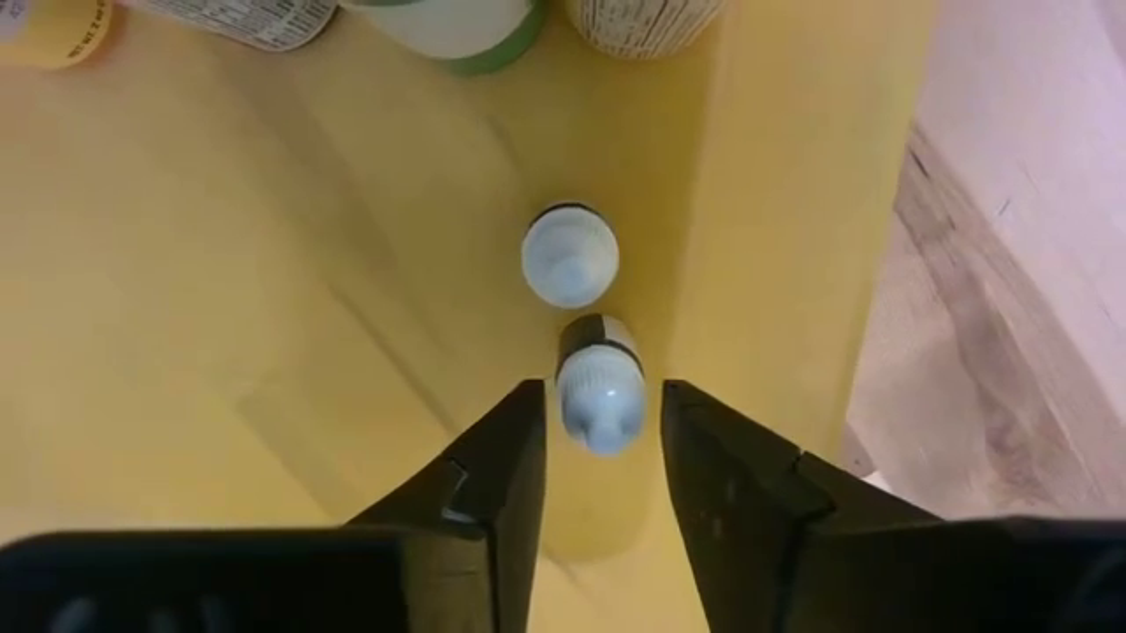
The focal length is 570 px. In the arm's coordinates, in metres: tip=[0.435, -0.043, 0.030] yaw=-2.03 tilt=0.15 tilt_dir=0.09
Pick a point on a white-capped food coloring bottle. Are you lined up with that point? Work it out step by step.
White-capped food coloring bottle: pixel (599, 387)
Where the gripper would land: (614, 410)
Gap right in the picture ~ -0.002 m
Gap up in the picture ~ 0.007 m
Picture right, in the arm's axes = (cos(yaw), sin(yaw)) = (cos(-2.03), sin(-2.03)) = (-0.443, -0.896)
Picture up, in the arm's axes = (-sin(yaw), cos(yaw)) = (0.896, -0.443)
Move = gap right * picture right + gap up * picture up = -0.002 * (-0.443, -0.896) + 0.007 * (0.896, -0.443) = (0.007, -0.001) m
New position = tip + move = (0.435, -0.043) + (0.007, -0.001) = (0.442, -0.044) m
Distance to move = sqrt(0.007**2 + (-0.001)**2) = 0.007 m
Lined up (within 0.02 m)? 0.007 < 0.02, so yes
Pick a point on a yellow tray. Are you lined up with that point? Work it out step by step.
Yellow tray: pixel (264, 334)
Where the gripper would land: (614, 410)
Gap right in the picture ~ -0.088 m
Gap up in the picture ~ 0.004 m
Picture right, in the arm's axes = (cos(yaw), sin(yaw)) = (cos(-2.03), sin(-2.03)) = (-0.443, -0.896)
Picture up, in the arm's axes = (-sin(yaw), cos(yaw)) = (0.896, -0.443)
Move = gap right * picture right + gap up * picture up = -0.088 * (-0.443, -0.896) + 0.004 * (0.896, -0.443) = (0.043, 0.077) m
New position = tip + move = (0.435, -0.043) + (0.043, 0.077) = (0.478, 0.034) m
Distance to move = sqrt(0.043**2 + 0.077**2) = 0.088 m
Lined up (within 0.02 m)? 0.088 >= 0.02, so no
